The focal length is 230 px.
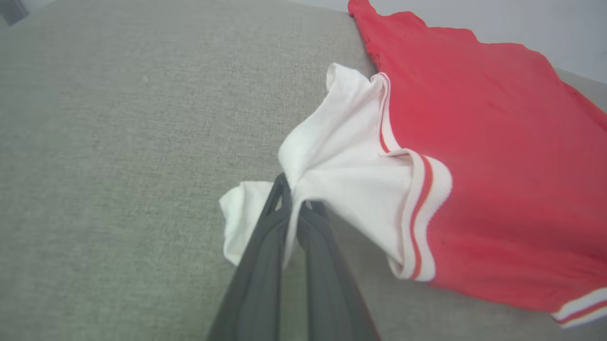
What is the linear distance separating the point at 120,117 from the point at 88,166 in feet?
0.134

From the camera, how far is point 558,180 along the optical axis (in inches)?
7.71

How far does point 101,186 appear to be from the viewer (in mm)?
132

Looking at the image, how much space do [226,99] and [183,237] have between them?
108 mm

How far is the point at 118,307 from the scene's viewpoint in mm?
105

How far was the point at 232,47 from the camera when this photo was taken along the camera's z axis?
227mm

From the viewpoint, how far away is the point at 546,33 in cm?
51.0

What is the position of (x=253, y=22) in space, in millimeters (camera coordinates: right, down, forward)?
(-55, -164, 268)

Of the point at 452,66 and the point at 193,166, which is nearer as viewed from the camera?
the point at 193,166

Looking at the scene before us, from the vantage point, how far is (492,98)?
0.836 ft

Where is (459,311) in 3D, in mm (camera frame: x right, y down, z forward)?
(92, 86, 129)

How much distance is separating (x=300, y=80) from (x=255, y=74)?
0.132 feet

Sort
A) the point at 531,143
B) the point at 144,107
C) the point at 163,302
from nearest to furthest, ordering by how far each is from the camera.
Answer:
the point at 163,302 → the point at 144,107 → the point at 531,143

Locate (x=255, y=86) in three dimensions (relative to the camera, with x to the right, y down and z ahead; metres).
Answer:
(-0.039, -0.065, 0.196)

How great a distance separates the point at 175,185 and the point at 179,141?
1.33 inches

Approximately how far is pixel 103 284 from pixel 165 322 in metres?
0.036

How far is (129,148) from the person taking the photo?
0.148 m

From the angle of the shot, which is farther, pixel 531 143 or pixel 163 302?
pixel 531 143

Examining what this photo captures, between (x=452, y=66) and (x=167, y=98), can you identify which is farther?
(x=452, y=66)

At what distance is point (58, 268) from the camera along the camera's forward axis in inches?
4.25

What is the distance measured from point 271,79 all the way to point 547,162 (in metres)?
0.272

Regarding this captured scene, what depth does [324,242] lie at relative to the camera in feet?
0.226

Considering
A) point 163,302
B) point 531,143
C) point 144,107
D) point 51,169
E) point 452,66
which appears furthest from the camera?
point 452,66
